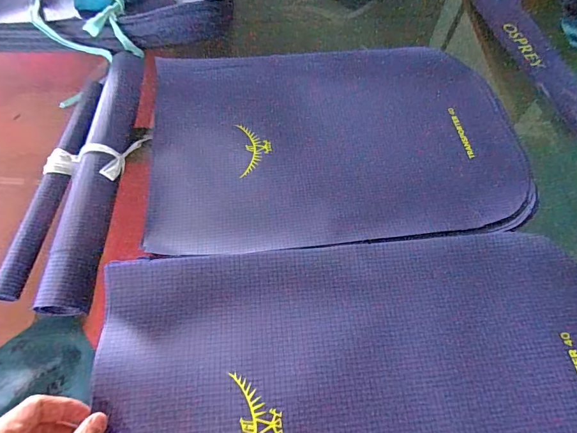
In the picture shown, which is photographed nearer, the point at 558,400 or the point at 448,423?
the point at 558,400

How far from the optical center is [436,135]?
554 millimetres

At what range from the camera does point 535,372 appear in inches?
14.48

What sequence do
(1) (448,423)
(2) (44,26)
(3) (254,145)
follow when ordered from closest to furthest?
1. (1) (448,423)
2. (3) (254,145)
3. (2) (44,26)

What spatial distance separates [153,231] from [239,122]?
20.0 cm

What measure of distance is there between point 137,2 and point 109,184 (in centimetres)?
35.4

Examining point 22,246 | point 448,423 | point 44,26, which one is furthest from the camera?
point 44,26

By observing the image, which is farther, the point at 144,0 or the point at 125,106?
the point at 144,0

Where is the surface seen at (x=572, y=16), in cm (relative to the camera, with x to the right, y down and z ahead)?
(54.1, -38.2, 67.7)

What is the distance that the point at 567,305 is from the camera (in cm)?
36.9

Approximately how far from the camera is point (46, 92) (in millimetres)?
722

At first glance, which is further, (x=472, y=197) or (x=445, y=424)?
(x=472, y=197)

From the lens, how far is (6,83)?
685 mm

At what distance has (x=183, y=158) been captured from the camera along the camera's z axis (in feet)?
1.70

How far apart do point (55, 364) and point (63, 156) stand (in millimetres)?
260

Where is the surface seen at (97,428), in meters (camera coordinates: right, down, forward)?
(-0.154, 0.173, 0.325)

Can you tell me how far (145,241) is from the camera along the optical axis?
45.7cm

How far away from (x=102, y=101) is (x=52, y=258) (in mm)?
240

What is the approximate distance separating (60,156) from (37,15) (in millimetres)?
261

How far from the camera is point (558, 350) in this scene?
0.36 meters

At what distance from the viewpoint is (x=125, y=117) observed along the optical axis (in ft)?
1.86

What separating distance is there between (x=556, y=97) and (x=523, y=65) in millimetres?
90

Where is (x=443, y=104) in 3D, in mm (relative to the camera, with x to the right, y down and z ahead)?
(245, -176, 574)
